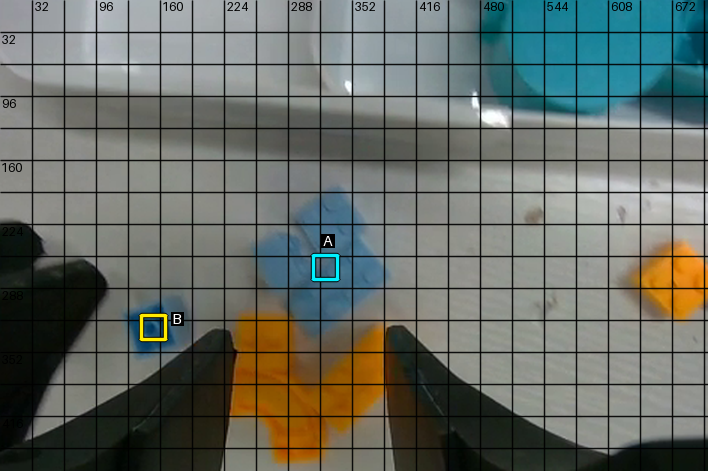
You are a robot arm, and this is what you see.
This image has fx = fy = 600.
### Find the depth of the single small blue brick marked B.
Approximately 7.3 in

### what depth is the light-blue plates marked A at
Approximately 7.0 in

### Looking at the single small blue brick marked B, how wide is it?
Approximately 0.7 in

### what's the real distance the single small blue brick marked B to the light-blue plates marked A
Approximately 2.2 in

